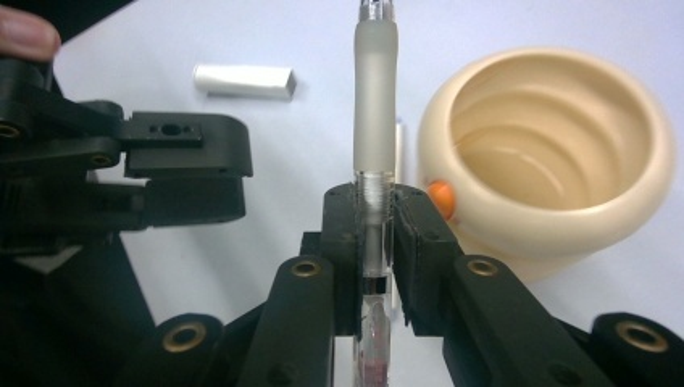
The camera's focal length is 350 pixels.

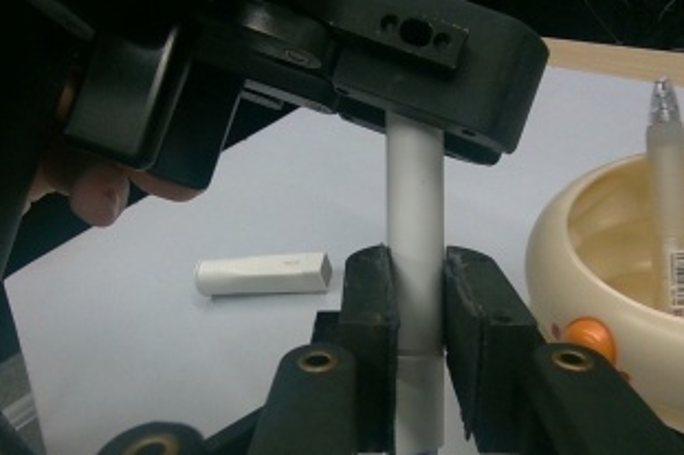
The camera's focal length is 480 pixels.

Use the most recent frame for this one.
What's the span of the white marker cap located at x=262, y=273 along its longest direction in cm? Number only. 9
